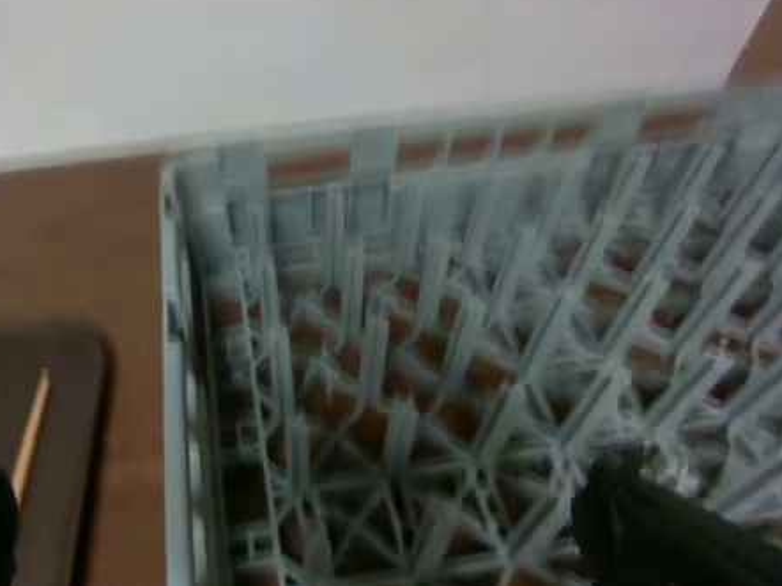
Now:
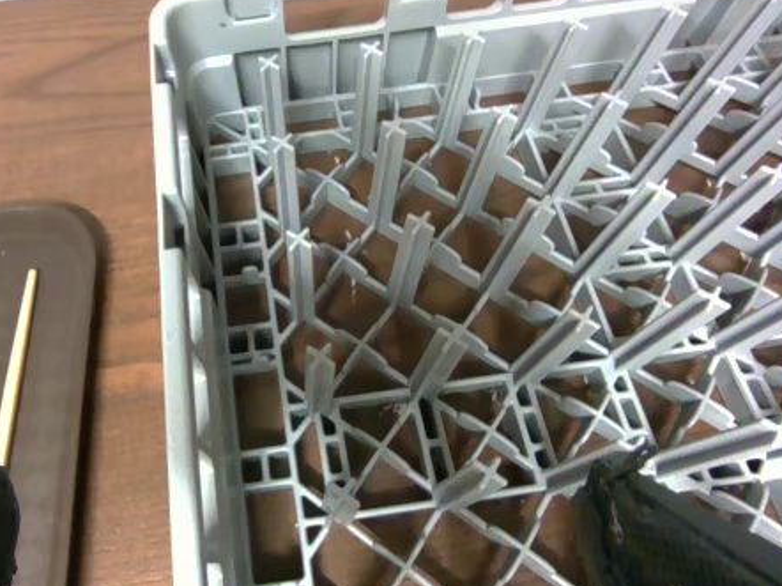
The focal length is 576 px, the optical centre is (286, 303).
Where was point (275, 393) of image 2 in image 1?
[260, 485]
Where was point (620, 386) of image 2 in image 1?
[566, 467]
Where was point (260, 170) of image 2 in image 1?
[248, 297]
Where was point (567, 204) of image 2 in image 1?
[508, 319]
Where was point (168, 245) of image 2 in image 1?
[171, 338]
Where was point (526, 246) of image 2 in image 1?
[468, 343]
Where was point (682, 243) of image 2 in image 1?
[603, 346]
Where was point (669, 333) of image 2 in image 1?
[595, 407]
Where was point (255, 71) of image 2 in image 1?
[244, 218]
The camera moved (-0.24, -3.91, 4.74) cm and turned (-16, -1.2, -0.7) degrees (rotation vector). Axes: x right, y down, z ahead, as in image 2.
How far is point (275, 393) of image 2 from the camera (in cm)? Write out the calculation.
Same point in image 1: (260, 485)
Lens distortion: small
Corrected for the turn = (260, 485) rotated by (16, 1.2, 0.7) degrees = (272, 318)
Parallax in y = 318 - 393 = -75 px
Pixels from centre = 318 - 303 = 15 px
Depth = (focal length × move down - pixels from centre × move ahead) / parallax = (576 × (-3.91) - 15 × 4.74) / (-75) = (-2252.16 - 71.1) / (-75) = -2323.26 / (-75) = 31.0 cm
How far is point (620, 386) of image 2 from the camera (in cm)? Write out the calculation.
Same point in image 1: (566, 467)
Lens distortion: small
Corrected for the turn = (566, 467) rotated by (16, 1.2, 0.7) degrees = (569, 306)
Parallax in y = 306 - 386 = -80 px
Pixels from centre = 306 - 303 = 3 px
Depth = (focal length × move down - pixels from centre × move ahead) / parallax = (576 × (-3.91) - 3 × 4.74) / (-80) = (-2252.16 - 14.22) / (-80) = -2266.38 / (-80) = 28.3 cm
